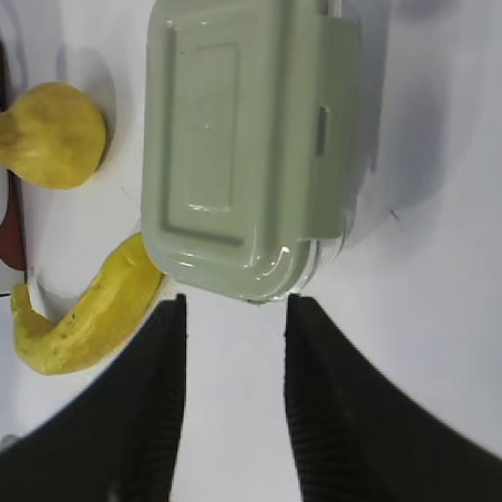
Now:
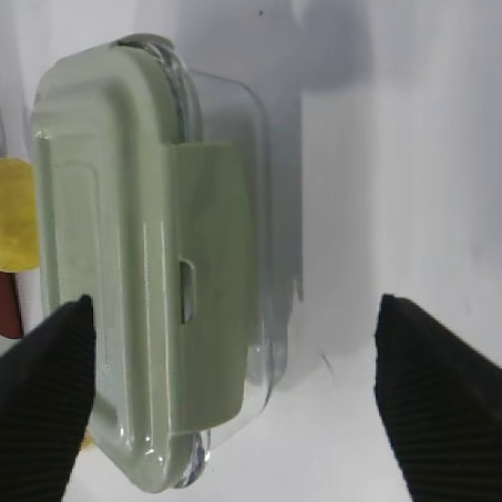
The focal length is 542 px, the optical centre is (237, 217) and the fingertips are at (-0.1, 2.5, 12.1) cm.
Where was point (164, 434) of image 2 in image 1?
[293, 241]
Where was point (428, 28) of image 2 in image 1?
out of view
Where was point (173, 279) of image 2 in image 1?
[314, 119]
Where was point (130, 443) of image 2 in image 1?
[253, 262]
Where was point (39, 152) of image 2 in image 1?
[165, 42]
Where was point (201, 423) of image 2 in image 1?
[319, 235]
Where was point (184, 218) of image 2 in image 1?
[327, 73]
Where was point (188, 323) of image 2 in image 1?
[321, 155]
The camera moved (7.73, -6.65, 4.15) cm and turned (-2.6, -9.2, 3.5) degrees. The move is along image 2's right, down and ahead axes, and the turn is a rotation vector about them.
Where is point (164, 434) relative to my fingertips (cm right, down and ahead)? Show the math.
Same point in image 1: (293, 241)
Lens distortion: small
Without the rotation = (293, 241) rotated by (2.6, 9.2, -3.5) degrees = (384, 210)
Parallax in y = 210 − 434 = -224 px
Pixels from centre = 210 − 217 = -7 px
Depth = (focal length × move down − pixels from centre × move ahead) ÷ parallax = (542 × (-6.65) − (-7) × 4.15) ÷ (-224) = (-3604.3 − (-29.05)) ÷ (-224) = -3575.25 ÷ (-224) = 16.0 cm
Right of the camera = (x − centre x) × depth ÷ focal length = (164 − 237) × 16.0 ÷ 542 = -2.2 cm
Down from the camera = (y − centre y) × depth ÷ focal length = (434 − 217) × 16.0 ÷ 542 = 6.4 cm
From the fingertips = (right, down, depth) − fingertips = (-2.2, 6.4, 16.0) − (-0.1, 2.5, 12.1) = (-2.1, 3.9, 3.9) cm
If I closed now, would that point be between the fingertips? no
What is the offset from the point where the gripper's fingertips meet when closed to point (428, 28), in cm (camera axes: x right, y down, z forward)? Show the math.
Same point in image 1: out of view, so can't triangulate
Depth by eye ≈ 14.5 cm
Right of the camera = (x − centre x) × depth ÷ focal length = (428 − 237) × 14.5 ÷ 542 = 5.1 cm
Down from the camera = (y − centre y) × depth ÷ focal length = (28 − 217) × 14.5 ÷ 542 = -5.1 cm
From the fingertips = (right, down, depth) − fingertips = (5.1, -5.1, 14.5) − (-0.1, 2.5, 12.1) = (5.2, -7.6, 2.4) cm
If I closed now, would that point be between the fingertips? no
